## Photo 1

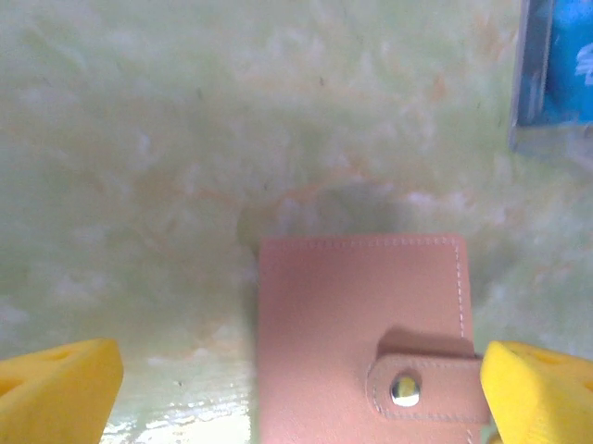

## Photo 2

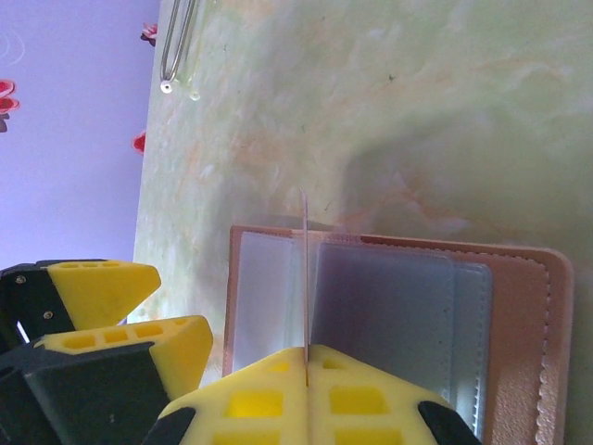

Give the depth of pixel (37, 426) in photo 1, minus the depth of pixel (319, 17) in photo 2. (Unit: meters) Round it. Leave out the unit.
-0.10

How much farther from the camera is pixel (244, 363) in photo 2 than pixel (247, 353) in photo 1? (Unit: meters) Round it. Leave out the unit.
0.05

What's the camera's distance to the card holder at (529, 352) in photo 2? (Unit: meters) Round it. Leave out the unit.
0.08

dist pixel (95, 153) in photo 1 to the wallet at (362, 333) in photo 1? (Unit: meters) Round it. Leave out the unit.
0.11

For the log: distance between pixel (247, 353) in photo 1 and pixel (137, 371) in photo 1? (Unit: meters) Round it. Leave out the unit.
0.04

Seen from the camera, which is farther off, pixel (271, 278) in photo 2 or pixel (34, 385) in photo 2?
pixel (271, 278) in photo 2

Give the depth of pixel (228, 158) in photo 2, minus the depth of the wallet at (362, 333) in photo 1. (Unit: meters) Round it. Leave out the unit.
0.12

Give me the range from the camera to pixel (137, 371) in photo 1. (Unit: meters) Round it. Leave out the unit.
0.13

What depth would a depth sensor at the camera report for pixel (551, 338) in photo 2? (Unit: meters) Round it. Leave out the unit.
0.08

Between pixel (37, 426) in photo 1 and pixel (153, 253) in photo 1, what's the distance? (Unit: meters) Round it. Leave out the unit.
0.07

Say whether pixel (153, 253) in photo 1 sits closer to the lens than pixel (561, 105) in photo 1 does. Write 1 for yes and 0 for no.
1

